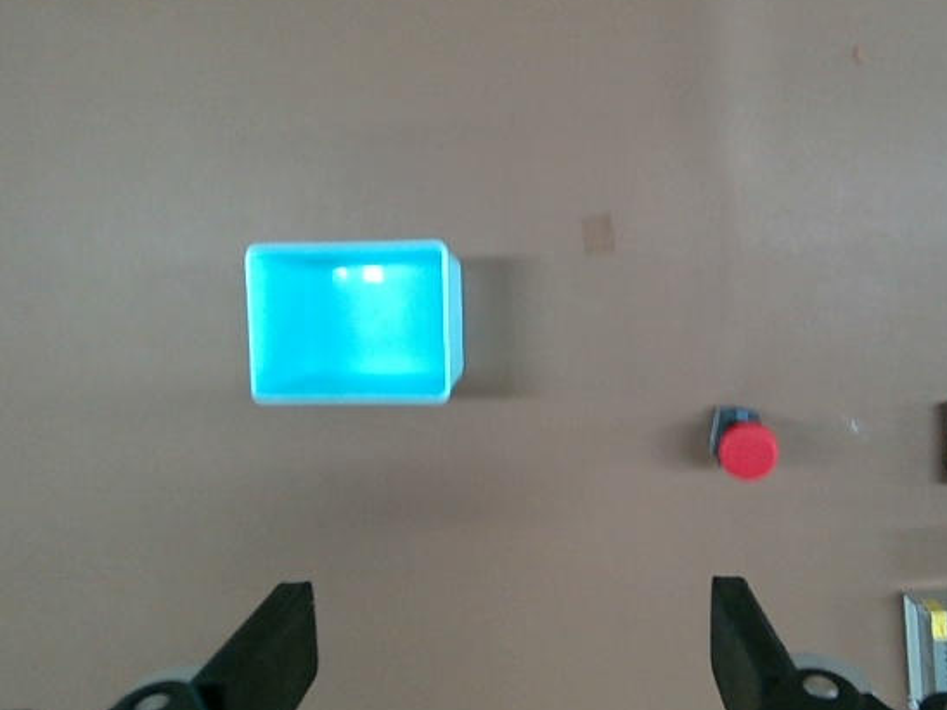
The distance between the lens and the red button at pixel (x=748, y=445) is 44 cm.
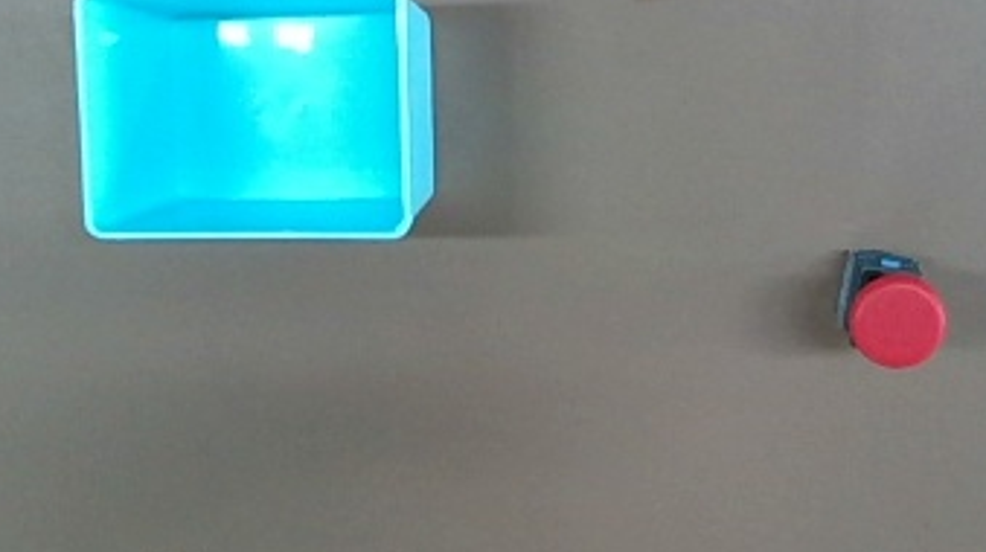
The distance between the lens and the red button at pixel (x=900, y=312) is 46 cm.
